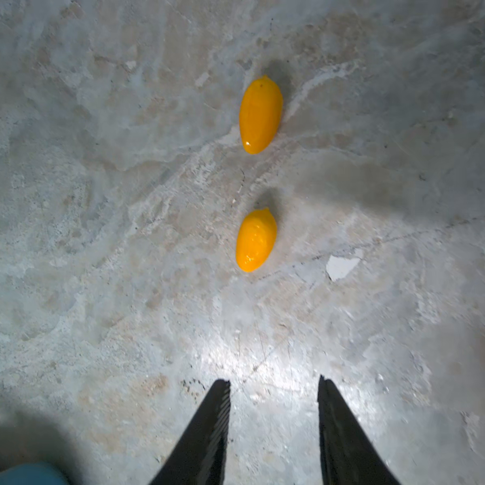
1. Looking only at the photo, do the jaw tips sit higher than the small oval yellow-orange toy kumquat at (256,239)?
no
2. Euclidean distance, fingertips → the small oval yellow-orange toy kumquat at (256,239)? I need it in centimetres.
8.2
